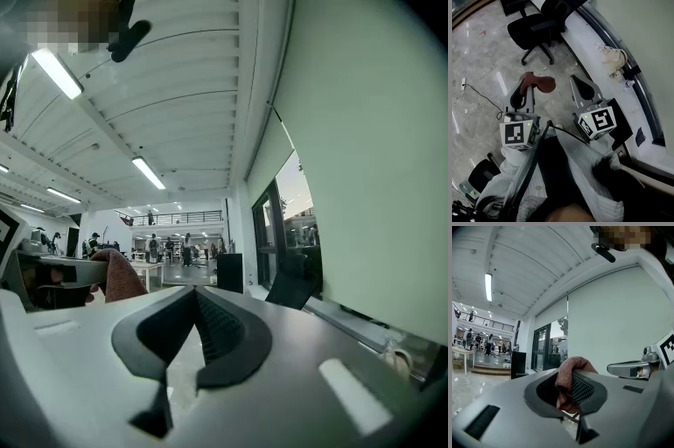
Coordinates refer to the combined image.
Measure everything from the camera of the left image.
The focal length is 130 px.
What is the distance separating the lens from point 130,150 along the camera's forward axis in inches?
71.88

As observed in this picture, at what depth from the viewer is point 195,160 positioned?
2.575 metres

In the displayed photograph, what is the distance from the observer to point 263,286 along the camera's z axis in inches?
92.75

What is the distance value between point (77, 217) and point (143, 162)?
4.988 meters

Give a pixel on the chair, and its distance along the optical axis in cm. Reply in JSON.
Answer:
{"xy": [294, 288], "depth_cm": 96.5}

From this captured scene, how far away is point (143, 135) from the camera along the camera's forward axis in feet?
5.346

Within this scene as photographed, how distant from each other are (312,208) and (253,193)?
1.641 meters

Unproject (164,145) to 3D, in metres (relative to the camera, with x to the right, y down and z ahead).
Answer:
(-1.027, -1.415, 1.979)

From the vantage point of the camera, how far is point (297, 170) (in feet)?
3.747

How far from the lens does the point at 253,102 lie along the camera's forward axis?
119.0 centimetres

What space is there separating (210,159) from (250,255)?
2.143 m

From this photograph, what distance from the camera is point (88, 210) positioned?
3317 mm

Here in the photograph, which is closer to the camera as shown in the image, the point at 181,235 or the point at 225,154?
the point at 225,154

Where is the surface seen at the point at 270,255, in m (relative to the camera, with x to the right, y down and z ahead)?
(0.885, 0.578, 2.454)

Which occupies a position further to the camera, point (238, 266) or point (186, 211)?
point (186, 211)

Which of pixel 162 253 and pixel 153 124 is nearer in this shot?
pixel 153 124

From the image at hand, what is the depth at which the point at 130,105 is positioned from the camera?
1071mm

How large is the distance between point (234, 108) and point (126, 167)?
2468 mm
